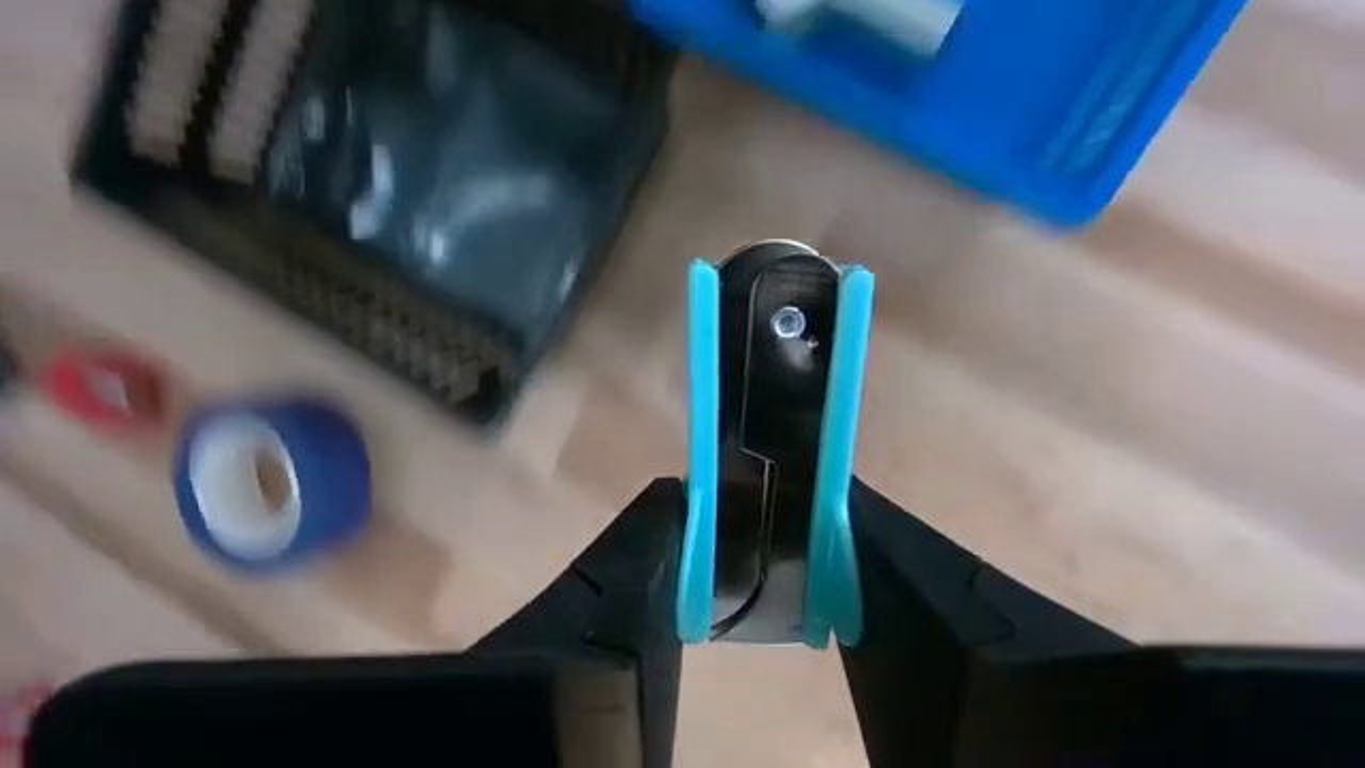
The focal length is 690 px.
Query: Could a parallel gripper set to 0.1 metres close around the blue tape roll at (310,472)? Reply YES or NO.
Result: YES.
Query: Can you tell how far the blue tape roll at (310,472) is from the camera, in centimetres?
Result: ~22.5 centimetres.
